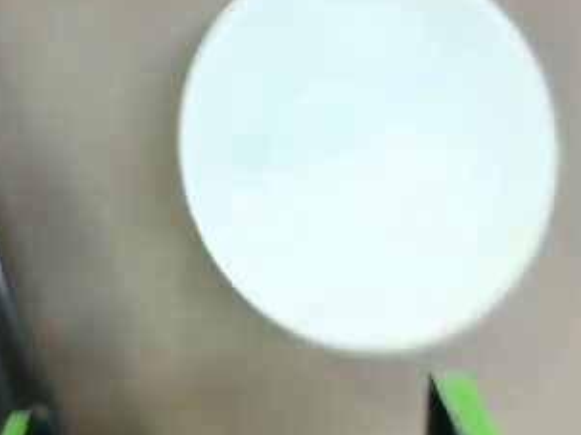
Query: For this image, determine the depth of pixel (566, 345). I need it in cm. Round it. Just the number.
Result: 27
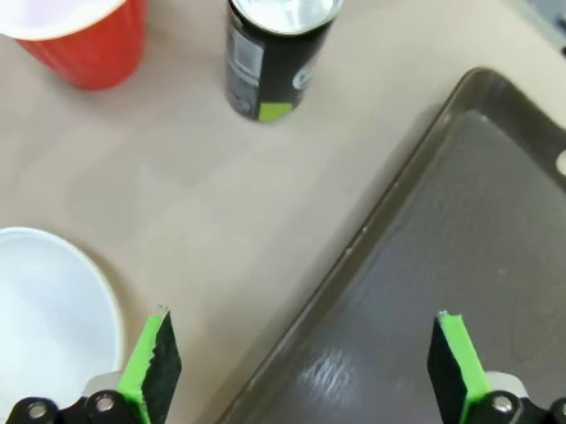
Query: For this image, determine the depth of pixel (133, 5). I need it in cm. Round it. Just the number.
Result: 20
